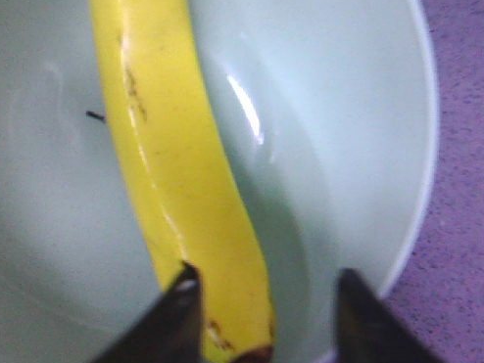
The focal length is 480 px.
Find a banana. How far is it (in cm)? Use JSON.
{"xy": [190, 211], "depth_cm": 16.8}
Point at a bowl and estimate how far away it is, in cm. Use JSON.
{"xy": [313, 37], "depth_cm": 21.9}
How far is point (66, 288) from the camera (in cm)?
18.5
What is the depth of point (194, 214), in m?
0.167
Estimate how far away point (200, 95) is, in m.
0.192
